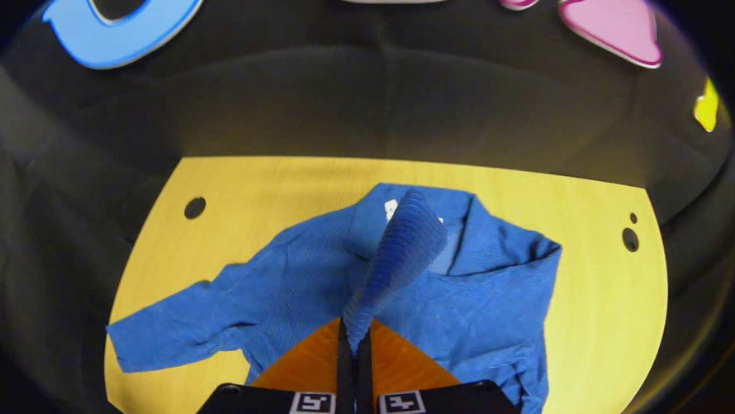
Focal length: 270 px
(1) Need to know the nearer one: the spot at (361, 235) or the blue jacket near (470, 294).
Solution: The blue jacket near (470, 294), I think.
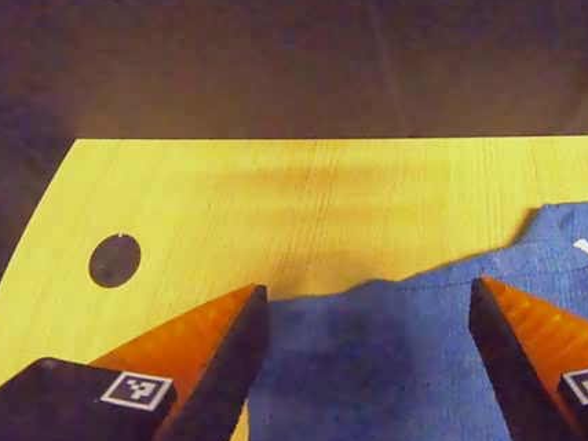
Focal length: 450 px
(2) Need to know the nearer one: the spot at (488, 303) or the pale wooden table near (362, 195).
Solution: The spot at (488, 303), I think.
